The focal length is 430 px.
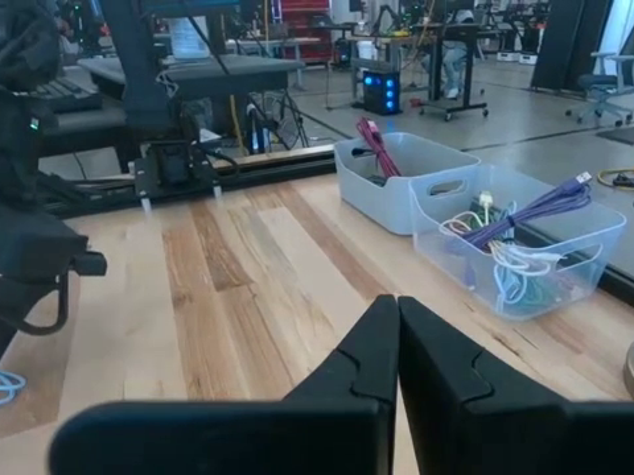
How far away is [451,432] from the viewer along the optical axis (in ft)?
0.21

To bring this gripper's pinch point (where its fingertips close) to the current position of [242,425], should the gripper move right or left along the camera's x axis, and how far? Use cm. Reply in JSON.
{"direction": "left", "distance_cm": 2.7}

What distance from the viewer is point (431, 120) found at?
15.556ft

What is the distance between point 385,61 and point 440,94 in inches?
31.25

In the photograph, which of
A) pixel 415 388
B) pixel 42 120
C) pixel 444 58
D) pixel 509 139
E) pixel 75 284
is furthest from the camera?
pixel 444 58

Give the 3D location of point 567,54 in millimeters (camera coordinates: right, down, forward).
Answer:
(2983, -2184, 4933)

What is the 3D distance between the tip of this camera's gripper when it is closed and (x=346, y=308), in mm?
320

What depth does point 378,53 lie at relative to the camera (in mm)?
4725

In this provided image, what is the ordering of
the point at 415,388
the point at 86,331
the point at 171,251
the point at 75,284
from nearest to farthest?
the point at 415,388, the point at 86,331, the point at 75,284, the point at 171,251

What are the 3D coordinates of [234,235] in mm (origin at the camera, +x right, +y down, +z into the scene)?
(-106, -2, 582)

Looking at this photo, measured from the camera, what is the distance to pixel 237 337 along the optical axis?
397 mm

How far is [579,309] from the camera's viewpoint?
39.0 centimetres

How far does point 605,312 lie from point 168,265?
0.47 m

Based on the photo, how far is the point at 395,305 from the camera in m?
0.10

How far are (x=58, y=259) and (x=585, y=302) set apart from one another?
45.7 centimetres

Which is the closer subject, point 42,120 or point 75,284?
point 42,120

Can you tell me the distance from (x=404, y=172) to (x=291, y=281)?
32.5 cm

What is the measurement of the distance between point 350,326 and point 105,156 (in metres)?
0.84

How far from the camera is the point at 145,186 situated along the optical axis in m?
0.69

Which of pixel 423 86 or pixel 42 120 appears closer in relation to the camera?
pixel 42 120

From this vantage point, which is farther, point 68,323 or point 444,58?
point 444,58

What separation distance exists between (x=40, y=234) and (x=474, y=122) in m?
4.92

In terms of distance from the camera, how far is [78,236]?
13.68 inches

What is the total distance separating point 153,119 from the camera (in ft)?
2.02

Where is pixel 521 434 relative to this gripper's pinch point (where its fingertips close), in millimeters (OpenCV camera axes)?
(0, 0, -66)

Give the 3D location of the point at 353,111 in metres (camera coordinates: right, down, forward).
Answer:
(0.414, -1.401, 4.843)

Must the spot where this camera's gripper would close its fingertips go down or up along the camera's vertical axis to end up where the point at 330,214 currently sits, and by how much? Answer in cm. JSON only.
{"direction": "up", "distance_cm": 5.3}
